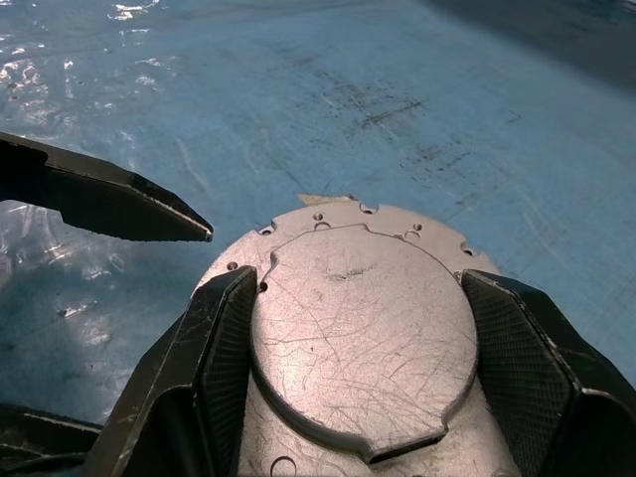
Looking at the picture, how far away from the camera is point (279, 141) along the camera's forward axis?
0.704 ft

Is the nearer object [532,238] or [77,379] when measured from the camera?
[77,379]

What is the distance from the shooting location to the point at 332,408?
0.254 feet

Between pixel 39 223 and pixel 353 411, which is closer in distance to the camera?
pixel 353 411

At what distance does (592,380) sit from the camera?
6.1cm

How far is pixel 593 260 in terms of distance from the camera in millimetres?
178

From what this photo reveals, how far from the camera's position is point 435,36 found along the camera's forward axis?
337 mm

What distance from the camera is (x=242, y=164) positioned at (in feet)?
0.656

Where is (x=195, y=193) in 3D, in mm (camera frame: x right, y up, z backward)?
(-55, 22, -183)

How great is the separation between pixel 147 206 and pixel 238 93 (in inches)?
5.81

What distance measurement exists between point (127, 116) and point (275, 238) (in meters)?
0.157

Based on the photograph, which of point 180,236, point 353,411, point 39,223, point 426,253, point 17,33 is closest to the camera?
point 353,411

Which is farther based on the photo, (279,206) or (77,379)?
(279,206)

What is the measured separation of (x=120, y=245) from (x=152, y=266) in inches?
0.71

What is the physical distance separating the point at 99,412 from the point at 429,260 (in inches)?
4.29

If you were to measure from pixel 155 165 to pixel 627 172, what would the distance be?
0.262 m

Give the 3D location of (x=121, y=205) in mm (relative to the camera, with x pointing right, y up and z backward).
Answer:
(-61, 11, -124)

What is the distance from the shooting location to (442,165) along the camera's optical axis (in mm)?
212

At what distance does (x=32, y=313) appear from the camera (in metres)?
0.139

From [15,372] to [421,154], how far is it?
0.203m

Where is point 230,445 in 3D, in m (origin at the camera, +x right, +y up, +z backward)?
(-0.016, -0.039, -0.074)

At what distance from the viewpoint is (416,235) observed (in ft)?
0.388

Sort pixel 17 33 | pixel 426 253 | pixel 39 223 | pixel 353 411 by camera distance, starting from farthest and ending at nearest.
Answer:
pixel 17 33 → pixel 39 223 → pixel 426 253 → pixel 353 411
